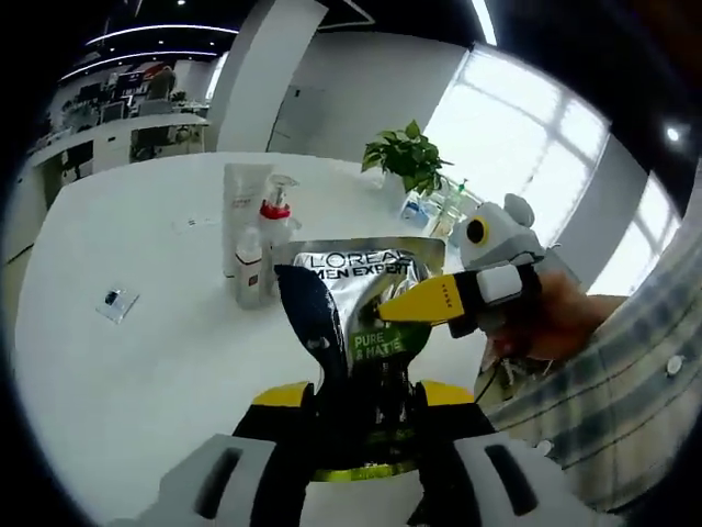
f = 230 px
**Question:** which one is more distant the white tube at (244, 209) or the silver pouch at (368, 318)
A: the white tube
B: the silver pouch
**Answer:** A: the white tube

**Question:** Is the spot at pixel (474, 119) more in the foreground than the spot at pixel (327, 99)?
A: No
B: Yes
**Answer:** B: Yes

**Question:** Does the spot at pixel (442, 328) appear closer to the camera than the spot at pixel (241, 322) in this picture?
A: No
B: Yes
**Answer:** A: No

